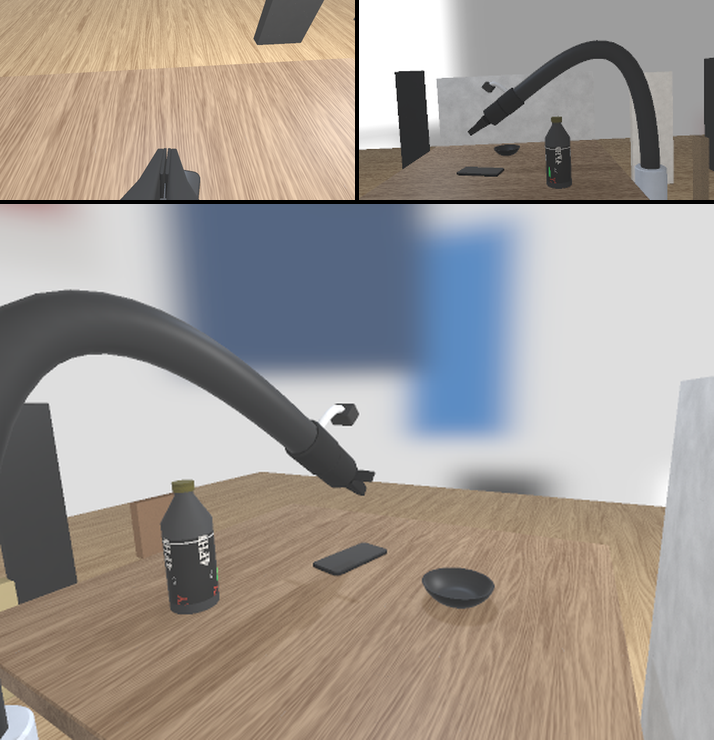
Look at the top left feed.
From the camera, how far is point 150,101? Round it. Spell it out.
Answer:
Thirty-five centimetres.
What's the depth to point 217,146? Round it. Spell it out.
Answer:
Twenty-nine centimetres.
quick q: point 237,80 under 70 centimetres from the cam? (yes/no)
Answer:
Yes.
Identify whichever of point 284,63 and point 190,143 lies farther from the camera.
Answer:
Point 284,63.
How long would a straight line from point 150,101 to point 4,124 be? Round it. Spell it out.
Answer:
Twenty-five centimetres.
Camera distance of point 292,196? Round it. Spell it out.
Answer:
Twenty-four centimetres.
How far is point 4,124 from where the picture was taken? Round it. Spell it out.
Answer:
Thirty-two centimetres.
